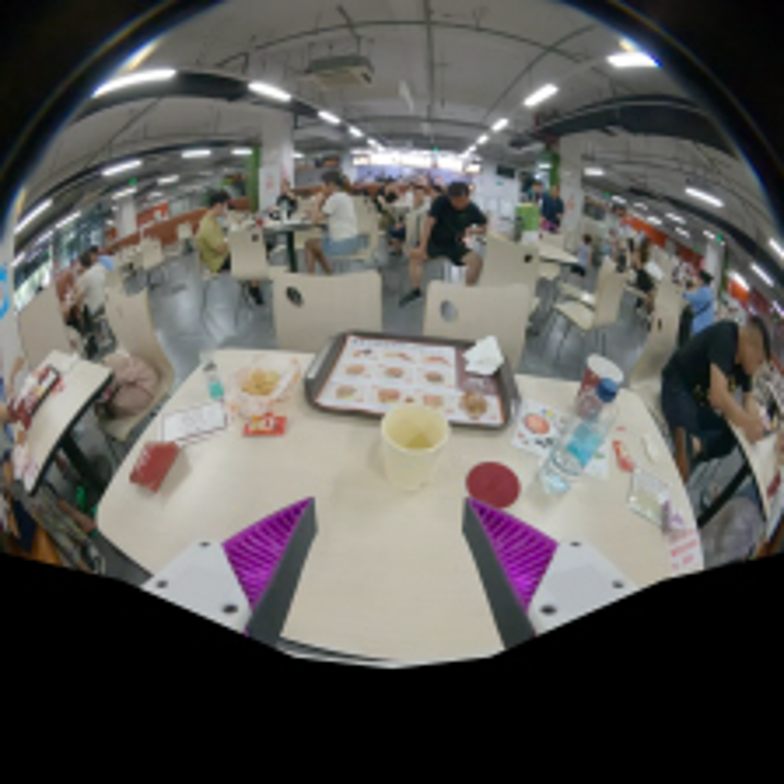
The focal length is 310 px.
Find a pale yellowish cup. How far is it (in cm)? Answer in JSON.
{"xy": [414, 435], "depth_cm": 46.9}
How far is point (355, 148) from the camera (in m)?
5.644
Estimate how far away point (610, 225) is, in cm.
497.8
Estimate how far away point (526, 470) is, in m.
0.475
